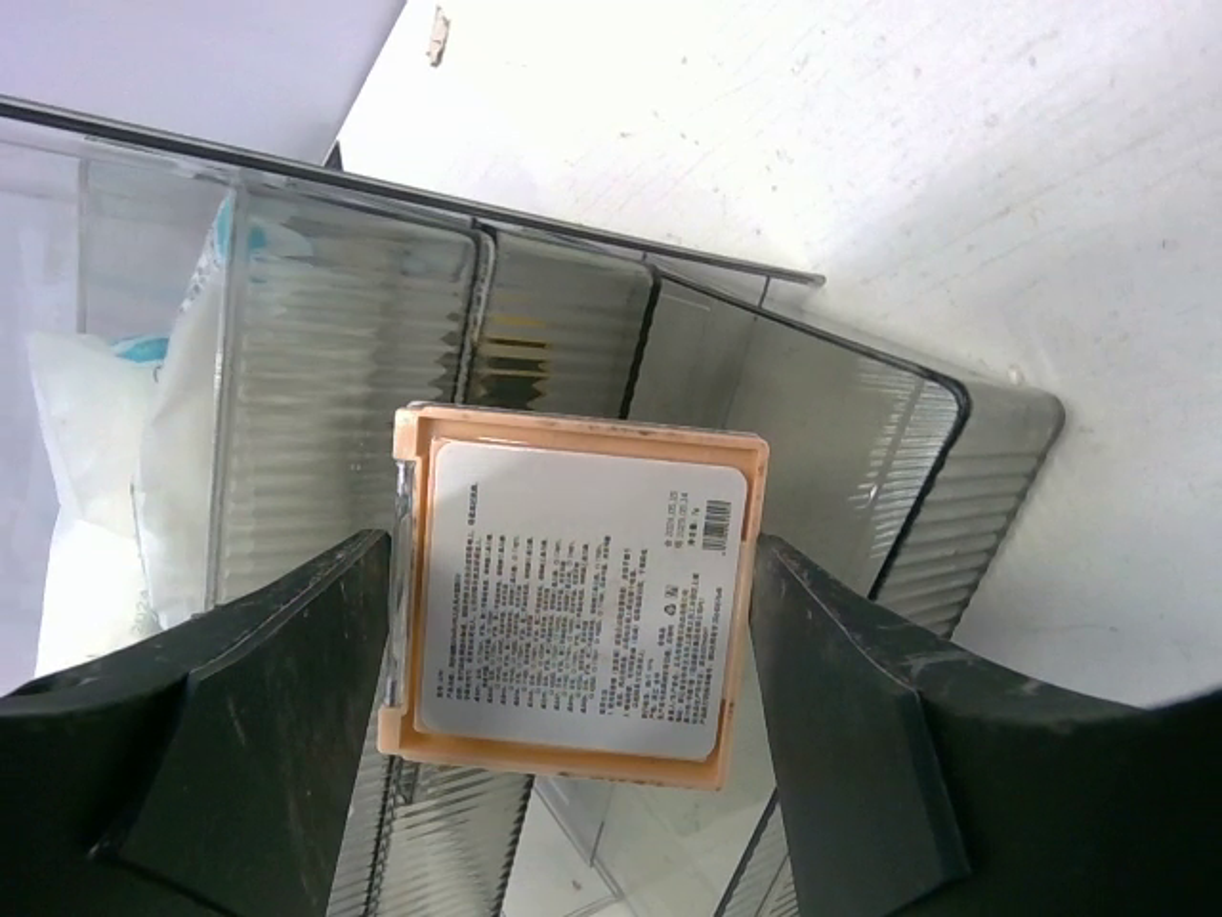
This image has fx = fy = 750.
The peach-framed square palette is roughly 6.5 centimeters across.
The distance between the lens and the peach-framed square palette is 13.6 centimeters.
